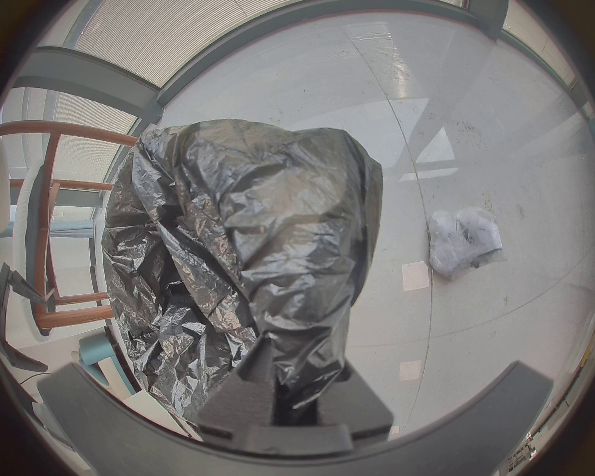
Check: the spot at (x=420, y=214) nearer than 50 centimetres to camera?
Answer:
yes
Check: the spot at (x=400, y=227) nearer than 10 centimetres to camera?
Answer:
no
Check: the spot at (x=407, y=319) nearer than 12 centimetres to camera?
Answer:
no
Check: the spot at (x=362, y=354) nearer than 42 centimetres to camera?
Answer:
yes
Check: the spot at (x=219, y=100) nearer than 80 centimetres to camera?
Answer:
yes
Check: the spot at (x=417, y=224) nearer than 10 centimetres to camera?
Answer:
no
